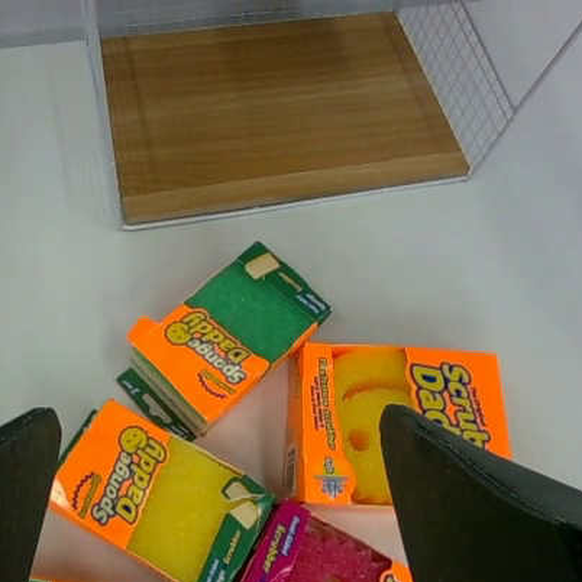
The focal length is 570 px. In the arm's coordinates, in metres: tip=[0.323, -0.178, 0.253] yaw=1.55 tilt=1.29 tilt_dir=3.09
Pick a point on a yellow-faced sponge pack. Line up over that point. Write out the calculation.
Yellow-faced sponge pack: pixel (135, 484)
Going straight down, the gripper lands at: (191, 518)
Offset right in the picture ≈ -0.032 m
Offset up in the picture ≈ 0.017 m
Picture right, in the arm's axes = (cos(yaw), sin(yaw)) = (cos(1.55), sin(1.55)) = (0.021, 1.000)
Picture up, in the arm's axes = (-sin(yaw), cos(yaw)) = (-1.000, 0.021)
Move = offset right × picture right + offset up × picture up = -0.032 × (0.021, 1.000) + 0.017 × (-1.000, 0.021) = (-0.018, -0.032) m
Goal = tip + move = (0.323, -0.178) + (-0.018, -0.032) = (0.305, -0.210) m
Length of the move = √((-0.018)² + (-0.032)²) = 0.037 m
Lined up already (within 0.02 m)? 0.037 ≥ 0.02, so no
